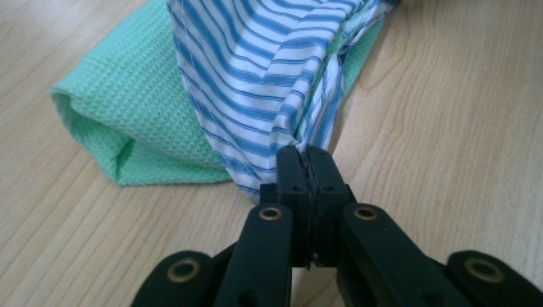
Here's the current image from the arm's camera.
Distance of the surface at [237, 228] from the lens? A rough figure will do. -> 5 inches
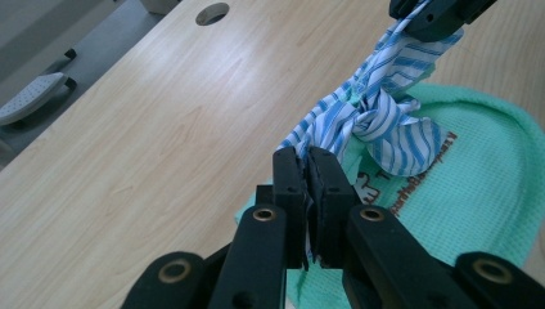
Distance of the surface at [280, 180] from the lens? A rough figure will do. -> 3 inches
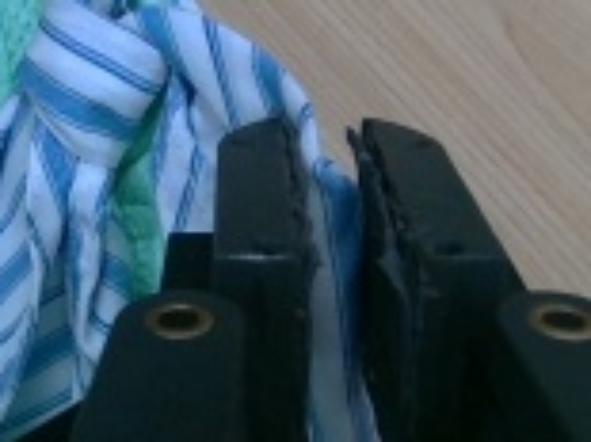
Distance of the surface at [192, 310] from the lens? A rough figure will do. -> 3 inches
